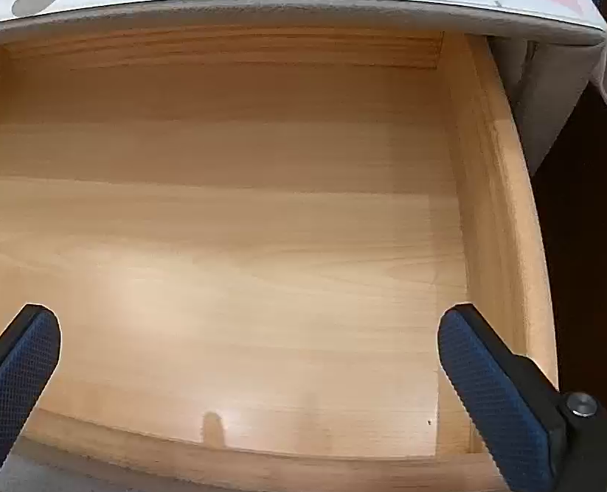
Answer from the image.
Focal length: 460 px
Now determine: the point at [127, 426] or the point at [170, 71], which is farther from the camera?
the point at [170, 71]
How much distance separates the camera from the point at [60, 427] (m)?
0.155 m
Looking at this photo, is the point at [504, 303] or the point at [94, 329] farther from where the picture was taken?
the point at [94, 329]
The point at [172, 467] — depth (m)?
0.148 m
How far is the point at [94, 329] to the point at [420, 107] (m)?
0.263 m
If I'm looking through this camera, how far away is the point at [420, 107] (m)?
0.310 m
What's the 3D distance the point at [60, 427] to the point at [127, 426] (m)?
0.072 m
